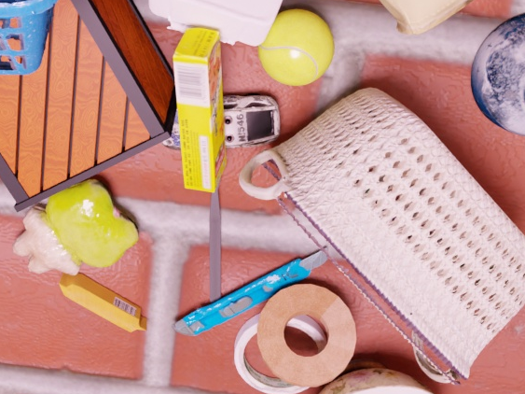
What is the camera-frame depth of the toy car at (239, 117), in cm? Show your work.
Opposite edges: (174, 121), (280, 120)
Real size parallel to the image plane: about 9.6 cm
Apparent size = sqrt((280 - 174)^2 + (121 - 120)^2) = 106 px
Focal length: about 860 px
Distance from the camera = focal length * real size / apparent size = 860 * 9.6 / 106 = 77.9 cm
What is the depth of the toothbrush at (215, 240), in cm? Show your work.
Opposite edges: (217, 181), (216, 300)
Real size parallel to the image plane: about 11.4 cm
Apparent size = sqrt((217 - 216)^2 + (300 - 181)^2) = 119 px
Distance from the camera = focal length * real size / apparent size = 860 * 11.4 / 119 = 82.4 cm
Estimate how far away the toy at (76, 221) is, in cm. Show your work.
Opposite edges: (30, 270), (113, 202)
Real size parallel to the image plane: about 10.3 cm
Apparent size = sqrt((113 - 30)^2 + (270 - 202)^2) = 107 px
Distance from the camera = focal length * real size / apparent size = 860 * 10.3 / 107 = 82.8 cm
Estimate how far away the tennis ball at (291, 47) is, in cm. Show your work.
Opposite edges: (296, 8), (296, 86)
Real size parallel to the image plane: about 6.7 cm
Apparent size = 86 - 8 = 78 px
Distance from the camera = focal length * real size / apparent size = 860 * 6.7 / 78 = 73.9 cm
